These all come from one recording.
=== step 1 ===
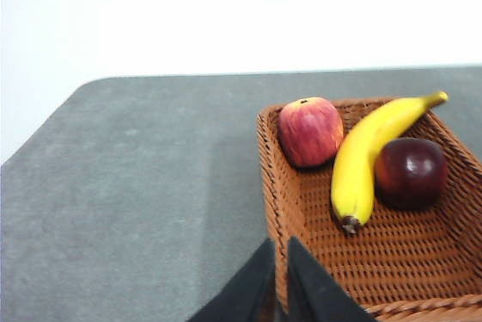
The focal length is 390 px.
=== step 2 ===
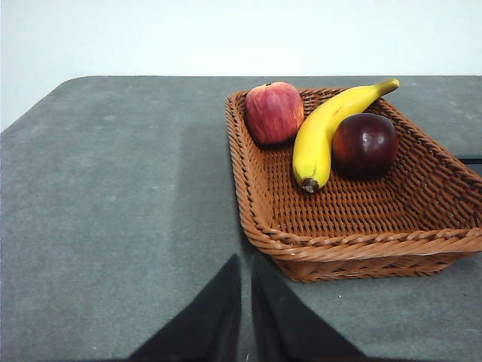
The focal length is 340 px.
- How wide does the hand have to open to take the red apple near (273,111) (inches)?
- Around 2.7 inches.
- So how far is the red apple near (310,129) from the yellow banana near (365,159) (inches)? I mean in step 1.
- Around 2.5 inches.
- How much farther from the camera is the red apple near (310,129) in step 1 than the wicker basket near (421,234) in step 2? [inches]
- 7.1 inches.
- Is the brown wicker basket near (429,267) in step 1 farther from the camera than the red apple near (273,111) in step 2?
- No.
